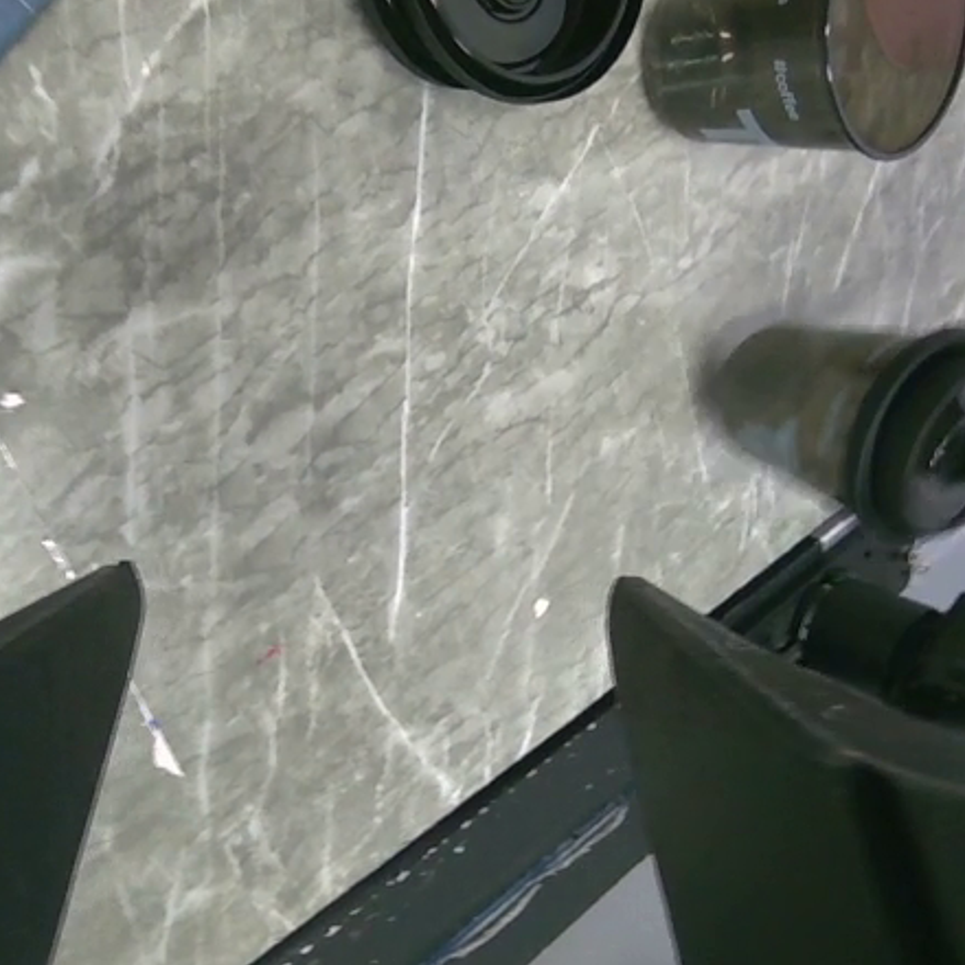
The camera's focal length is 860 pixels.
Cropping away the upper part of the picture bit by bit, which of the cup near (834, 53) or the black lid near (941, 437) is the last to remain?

The black lid.

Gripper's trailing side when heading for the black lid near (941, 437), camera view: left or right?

Left.

